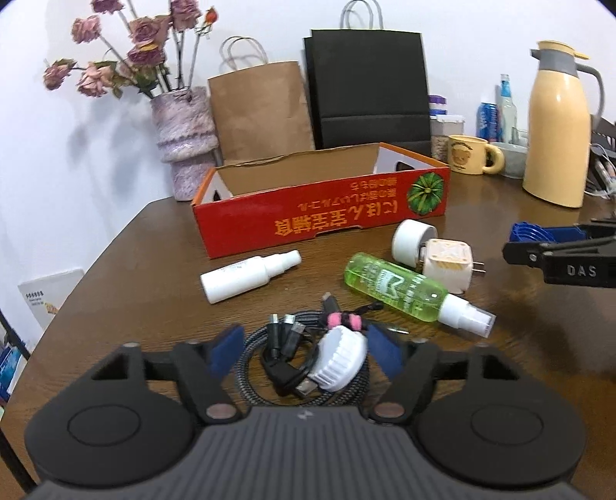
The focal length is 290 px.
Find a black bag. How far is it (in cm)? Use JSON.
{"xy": [366, 77], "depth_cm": 50.3}
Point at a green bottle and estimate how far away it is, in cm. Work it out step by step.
Location: (418, 295)
Opposite edges: (410, 315), (428, 277)
Size in the image = sqrt((428 - 410)^2 + (315 - 277)^2) = 42 px
Physical size ≈ 3.1 cm
Depth = focal length * physical size / size in the image = 290 * 3.1 / 42 = 21.4 cm
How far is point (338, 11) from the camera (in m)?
0.50
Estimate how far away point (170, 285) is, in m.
0.30
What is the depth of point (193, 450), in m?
0.04
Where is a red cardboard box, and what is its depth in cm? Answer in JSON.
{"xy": [261, 204], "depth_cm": 31.2}
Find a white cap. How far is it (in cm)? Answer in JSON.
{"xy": [456, 313], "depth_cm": 18.0}
